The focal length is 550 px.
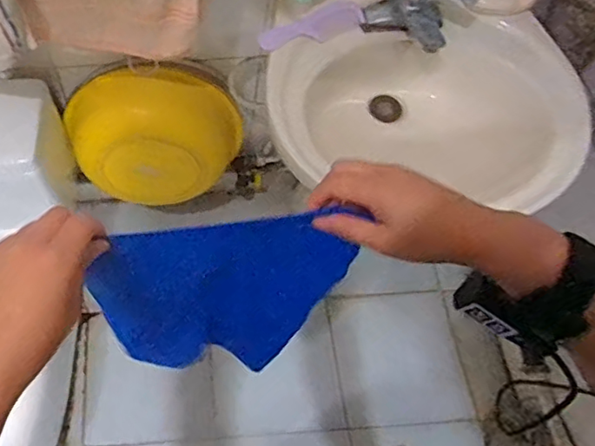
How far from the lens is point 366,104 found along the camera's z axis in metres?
0.98

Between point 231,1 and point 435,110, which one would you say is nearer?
point 231,1

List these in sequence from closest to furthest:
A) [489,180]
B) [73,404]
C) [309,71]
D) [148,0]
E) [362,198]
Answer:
[362,198], [148,0], [309,71], [489,180], [73,404]

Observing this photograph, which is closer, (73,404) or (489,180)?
(489,180)

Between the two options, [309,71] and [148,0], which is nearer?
[148,0]

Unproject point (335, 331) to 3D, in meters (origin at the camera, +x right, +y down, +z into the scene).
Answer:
(0.075, 0.244, 1.343)

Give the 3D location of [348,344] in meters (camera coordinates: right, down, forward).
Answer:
(0.103, 0.269, 1.341)

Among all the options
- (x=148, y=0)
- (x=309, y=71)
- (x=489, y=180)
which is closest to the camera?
(x=148, y=0)

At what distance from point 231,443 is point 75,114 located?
0.80 m

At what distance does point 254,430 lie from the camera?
127.6 centimetres

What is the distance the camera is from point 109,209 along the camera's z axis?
133.5 cm

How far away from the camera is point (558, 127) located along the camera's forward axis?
87.4cm

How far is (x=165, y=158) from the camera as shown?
1043mm

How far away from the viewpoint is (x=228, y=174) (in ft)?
4.44

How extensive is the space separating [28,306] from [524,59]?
83.1cm

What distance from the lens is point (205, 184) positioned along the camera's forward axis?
1.13 meters

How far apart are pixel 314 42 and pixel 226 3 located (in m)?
0.17

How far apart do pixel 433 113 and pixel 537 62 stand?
0.543 ft

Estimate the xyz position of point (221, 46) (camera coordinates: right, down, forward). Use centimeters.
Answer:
(-14.1, -32.3, 95.5)

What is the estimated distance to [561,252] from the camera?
0.40 m

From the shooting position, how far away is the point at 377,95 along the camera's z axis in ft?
3.20

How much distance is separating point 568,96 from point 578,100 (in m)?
0.01

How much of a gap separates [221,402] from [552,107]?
900 millimetres
